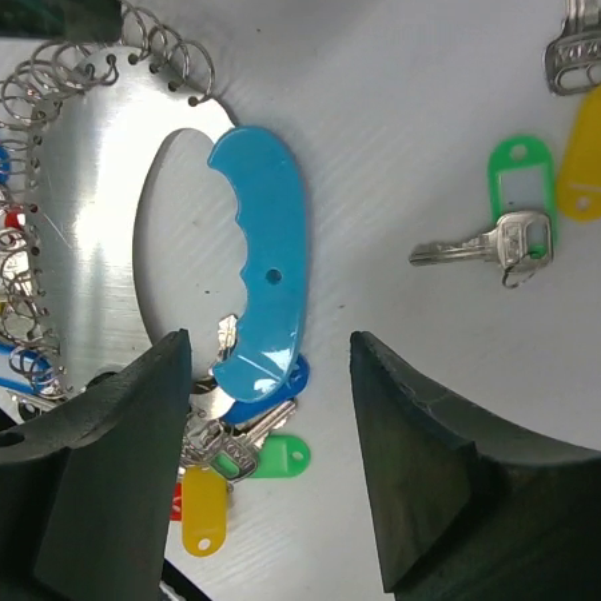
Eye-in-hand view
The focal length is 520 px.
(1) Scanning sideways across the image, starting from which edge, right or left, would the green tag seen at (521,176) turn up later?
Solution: Left.
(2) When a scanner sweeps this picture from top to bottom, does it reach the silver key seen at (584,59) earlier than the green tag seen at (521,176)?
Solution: Yes.
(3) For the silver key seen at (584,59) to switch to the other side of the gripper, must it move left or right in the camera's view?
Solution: Left.
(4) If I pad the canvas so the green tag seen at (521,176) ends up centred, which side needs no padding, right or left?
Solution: Left.
